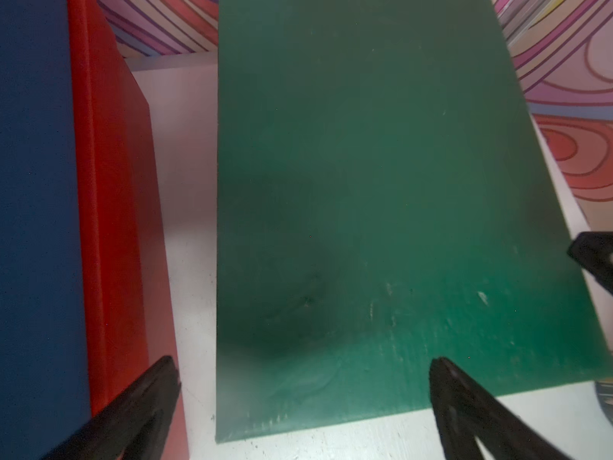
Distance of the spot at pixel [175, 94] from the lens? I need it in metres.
0.290 m
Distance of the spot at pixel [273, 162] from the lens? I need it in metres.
0.162 m
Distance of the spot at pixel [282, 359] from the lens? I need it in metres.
0.138 m
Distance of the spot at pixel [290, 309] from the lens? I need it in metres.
0.144 m
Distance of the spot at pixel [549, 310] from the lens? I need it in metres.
0.169 m
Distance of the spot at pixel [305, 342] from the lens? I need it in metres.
0.141 m
